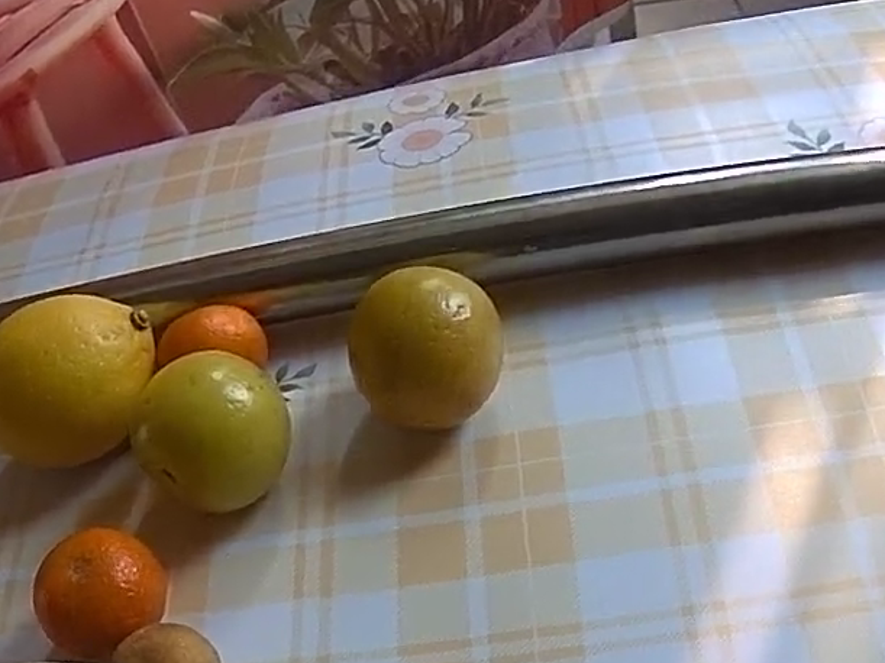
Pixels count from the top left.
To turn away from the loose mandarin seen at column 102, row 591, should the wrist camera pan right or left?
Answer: Right.
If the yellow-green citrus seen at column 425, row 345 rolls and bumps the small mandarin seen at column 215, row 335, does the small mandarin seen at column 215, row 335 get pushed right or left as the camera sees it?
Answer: Left.
